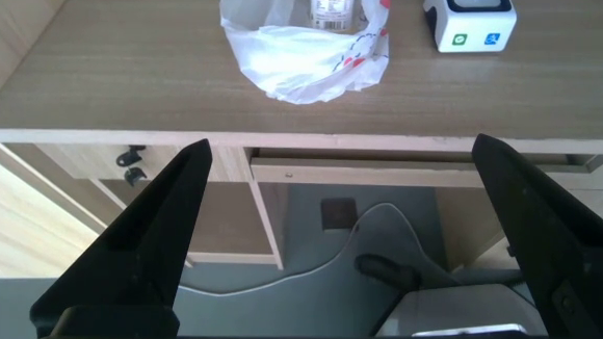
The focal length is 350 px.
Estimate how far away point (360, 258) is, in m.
1.02
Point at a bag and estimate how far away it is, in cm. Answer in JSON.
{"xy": [307, 63], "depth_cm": 38.9}
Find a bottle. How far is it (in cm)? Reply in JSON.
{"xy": [335, 7], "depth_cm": 45.8}
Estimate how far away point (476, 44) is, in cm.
47.5
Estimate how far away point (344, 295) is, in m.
0.97
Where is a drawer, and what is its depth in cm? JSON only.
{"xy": [87, 160], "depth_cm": 49.7}
